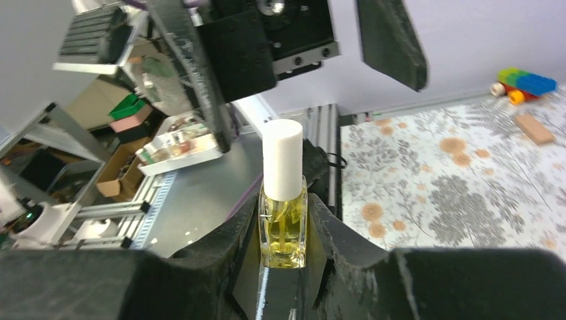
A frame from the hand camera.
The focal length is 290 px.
With a depth crop keeping only points closer than some threshold, which of the toy car at pixel (x=519, y=83) or the white cap at pixel (x=281, y=130) could be kept while the other is removed?
(a) the white cap (b) the toy car
a
If the toy car at pixel (x=519, y=83) were exchanged with the bottle at pixel (x=281, y=207), would the toy car at pixel (x=519, y=83) have to travel leftward in the camera's view?
(a) yes (b) no
a
If the camera image were flipped horizontally, on which side of the toy car at pixel (x=519, y=83) would the bottle at pixel (x=281, y=207) appear, left or right?
(a) left (b) right
b
Consider two claims. First: the bottle at pixel (x=281, y=207) is farther from the lens than the toy car at pixel (x=519, y=83). Second: the toy car at pixel (x=519, y=83) is farther from the lens than the bottle at pixel (x=281, y=207). Which one is correct, the first claim or the second claim?
(a) the second claim (b) the first claim
a
